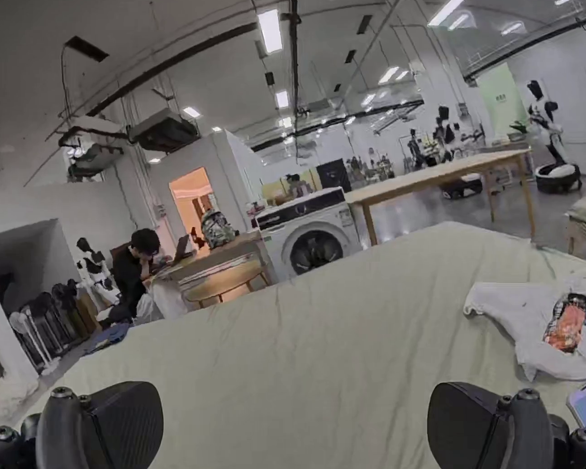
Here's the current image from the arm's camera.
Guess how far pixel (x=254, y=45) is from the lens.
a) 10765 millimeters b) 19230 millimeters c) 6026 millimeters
c) 6026 millimeters
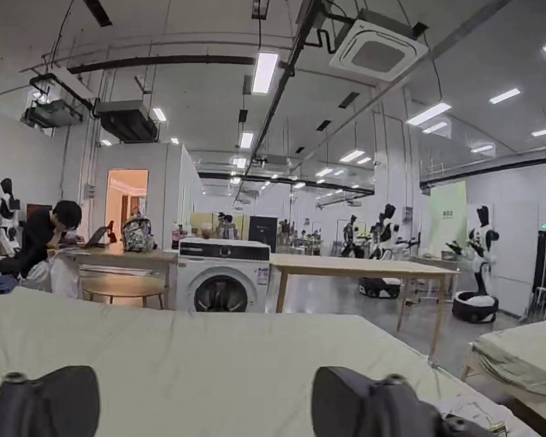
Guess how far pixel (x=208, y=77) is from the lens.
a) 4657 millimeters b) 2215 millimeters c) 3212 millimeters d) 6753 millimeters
d) 6753 millimeters
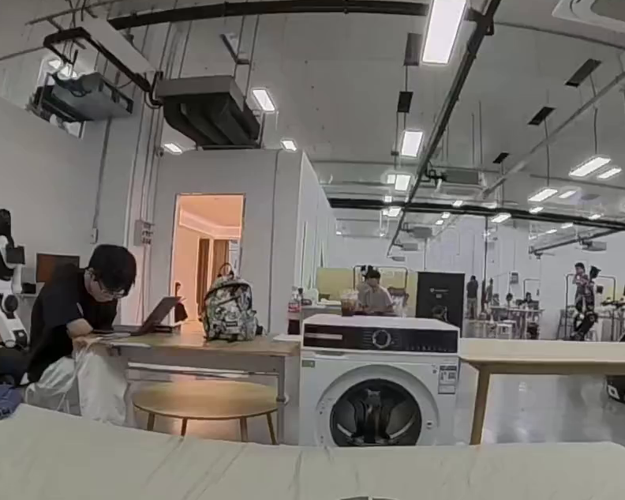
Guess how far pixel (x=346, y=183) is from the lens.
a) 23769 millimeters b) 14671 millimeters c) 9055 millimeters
c) 9055 millimeters
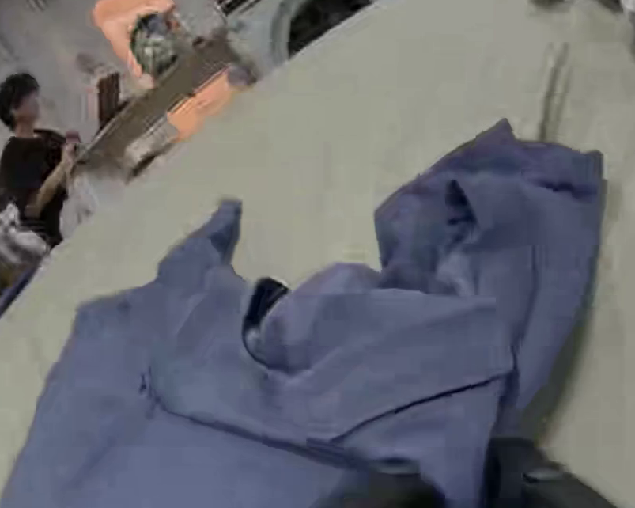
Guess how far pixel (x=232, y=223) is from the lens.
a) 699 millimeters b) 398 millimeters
b) 398 millimeters
